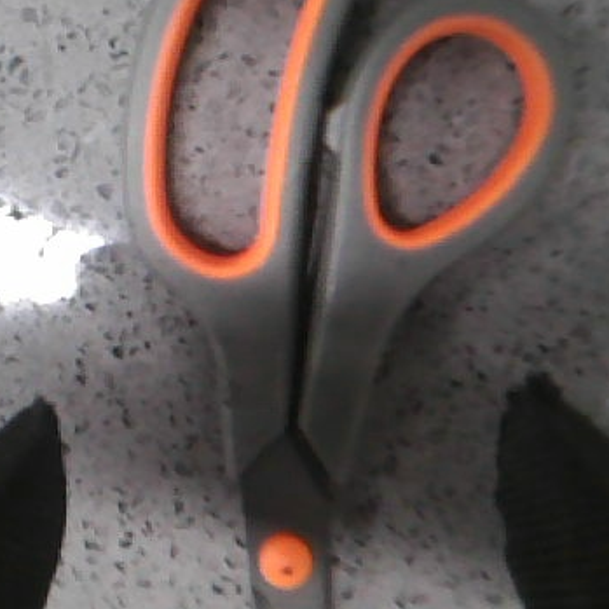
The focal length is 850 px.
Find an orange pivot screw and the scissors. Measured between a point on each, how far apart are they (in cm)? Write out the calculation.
Orange pivot screw: at (285, 561), depth ≈ 16.1 cm
Scissors: at (250, 335), depth ≈ 15.9 cm
Difference in the image plane ≈ 4.3 cm
Depth difference = 16.1 − 15.9 = 0.2 cm
Total distance = √(difference in the image plane² + depth difference²) = √(4.3² + 0.2²) = 4.3 cm
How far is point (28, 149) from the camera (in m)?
0.159
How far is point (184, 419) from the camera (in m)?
0.166
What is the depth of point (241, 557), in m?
0.168
